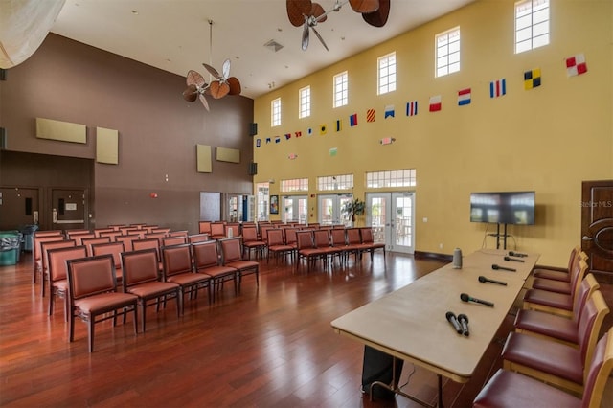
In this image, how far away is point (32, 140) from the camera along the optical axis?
8.48 m

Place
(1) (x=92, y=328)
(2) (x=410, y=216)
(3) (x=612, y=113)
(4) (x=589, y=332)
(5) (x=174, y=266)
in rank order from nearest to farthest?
(4) (x=589, y=332), (1) (x=92, y=328), (5) (x=174, y=266), (3) (x=612, y=113), (2) (x=410, y=216)

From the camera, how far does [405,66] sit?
339 inches

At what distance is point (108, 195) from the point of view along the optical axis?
9797 millimetres

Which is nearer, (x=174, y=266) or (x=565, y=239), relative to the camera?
(x=174, y=266)

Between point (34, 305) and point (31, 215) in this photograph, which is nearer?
point (34, 305)

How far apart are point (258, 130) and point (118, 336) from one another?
12020 millimetres

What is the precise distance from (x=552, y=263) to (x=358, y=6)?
6.75 m

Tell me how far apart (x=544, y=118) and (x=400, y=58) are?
4.24m

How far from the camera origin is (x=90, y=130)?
950 cm

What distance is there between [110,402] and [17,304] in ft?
11.3

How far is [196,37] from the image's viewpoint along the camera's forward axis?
8969 mm

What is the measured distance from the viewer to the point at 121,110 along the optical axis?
10.1 meters

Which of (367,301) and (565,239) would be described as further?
(565,239)

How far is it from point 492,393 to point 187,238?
506 centimetres

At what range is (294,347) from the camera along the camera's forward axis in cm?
291

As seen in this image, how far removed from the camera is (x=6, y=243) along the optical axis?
6.69m

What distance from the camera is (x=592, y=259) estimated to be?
19.0ft

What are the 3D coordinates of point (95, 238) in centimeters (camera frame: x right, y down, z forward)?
(-401, 66, 541)

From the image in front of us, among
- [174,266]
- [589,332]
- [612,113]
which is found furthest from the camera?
[612,113]

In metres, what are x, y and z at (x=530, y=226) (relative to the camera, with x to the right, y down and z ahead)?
(5.13, 0.52, 6.54)

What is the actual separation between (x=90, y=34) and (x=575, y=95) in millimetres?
13017

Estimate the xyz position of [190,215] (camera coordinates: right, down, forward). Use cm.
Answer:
(-485, 50, 1190)
